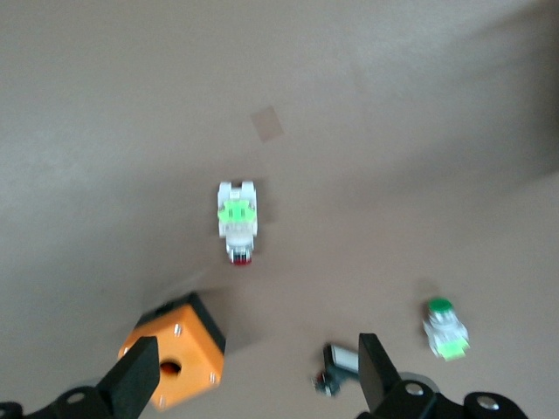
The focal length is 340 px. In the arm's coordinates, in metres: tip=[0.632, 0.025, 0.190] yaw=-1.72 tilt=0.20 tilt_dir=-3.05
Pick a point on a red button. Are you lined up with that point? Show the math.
Red button: at (238, 221)
Where the gripper would land: (262, 219)
Gap right in the picture ≈ -0.023 m
Gap up in the picture ≈ 0.008 m
Picture right, in the arm's axes = (cos(yaw), sin(yaw)) = (cos(-1.72), sin(-1.72)) = (-0.149, -0.989)
Picture up, in the arm's axes = (-sin(yaw), cos(yaw)) = (0.989, -0.149)
Move = gap right × picture right + gap up × picture up = -0.023 × (-0.149, -0.989) + 0.008 × (0.989, -0.149) = (0.011, 0.022) m
Goal = tip + move = (0.632, 0.025) + (0.011, 0.022) = (0.643, 0.047) m
Length of the move = √(0.011² + 0.022²) = 0.025 m
Lined up (within 0.02 m)? 0.025 ≥ 0.02, so no
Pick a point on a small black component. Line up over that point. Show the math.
Small black component: at (342, 367)
Where the gripper would land: (262, 219)
Gap right in the picture ≈ 0.084 m
Gap up in the picture ≈ -0.167 m
Picture right, in the arm's axes = (cos(yaw), sin(yaw)) = (cos(-1.72), sin(-1.72)) = (-0.149, -0.989)
Picture up, in the arm's axes = (-sin(yaw), cos(yaw)) = (0.989, -0.149)
Move = gap right × picture right + gap up × picture up = 0.084 × (-0.149, -0.989) + (-0.167) × (0.989, -0.149) = (-0.178, -0.058) m
Goal = tip + move = (0.632, 0.025) + (-0.178, -0.058) = (0.454, -0.033) m
Length of the move = √((-0.178)² + (-0.058)²) = 0.187 m
Lined up before moving (within 0.02 m)? 0.187 ≥ 0.02, so no
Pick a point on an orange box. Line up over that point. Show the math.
Orange box: at (172, 349)
Where the gripper would land: (262, 219)
Gap right in the picture ≈ -0.089 m
Gap up in the picture ≈ -0.105 m
Picture right, in the arm's axes = (cos(yaw), sin(yaw)) = (cos(-1.72), sin(-1.72)) = (-0.149, -0.989)
Picture up, in the arm's axes = (-sin(yaw), cos(yaw)) = (0.989, -0.149)
Move = gap right × picture right + gap up × picture up = -0.089 × (-0.149, -0.989) + (-0.105) × (0.989, -0.149) = (-0.091, 0.104) m
Goal = tip + move = (0.632, 0.025) + (-0.091, 0.104) = (0.541, 0.129) m
Length of the move = √((-0.091)² + 0.104²) = 0.138 m
Lined up before moving (within 0.02 m)? 0.138 ≥ 0.02, so no
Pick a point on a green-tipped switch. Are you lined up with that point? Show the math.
Green-tipped switch: at (444, 327)
Where the gripper would land: (262, 219)
Gap right in the picture ≈ 0.200 m
Gap up in the picture ≈ -0.129 m
Picture right, in the arm's axes = (cos(yaw), sin(yaw)) = (cos(-1.72), sin(-1.72)) = (-0.149, -0.989)
Picture up, in the arm's axes = (-sin(yaw), cos(yaw)) = (0.989, -0.149)
Move = gap right × picture right + gap up × picture up = 0.200 × (-0.149, -0.989) + (-0.129) × (0.989, -0.149) = (-0.157, -0.179) m
Goal = tip + move = (0.632, 0.025) + (-0.157, -0.179) = (0.475, -0.154) m
Length of the move = √((-0.157)² + (-0.179)²) = 0.238 m
Lined up (within 0.02 m)? 0.238 ≥ 0.02, so no
